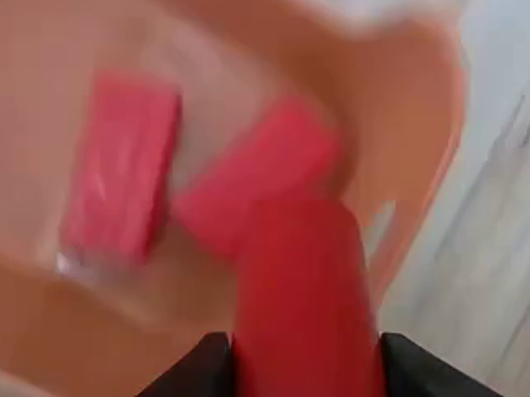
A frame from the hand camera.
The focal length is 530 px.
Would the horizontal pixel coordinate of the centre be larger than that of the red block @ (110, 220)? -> yes
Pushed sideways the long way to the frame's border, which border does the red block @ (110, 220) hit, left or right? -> right
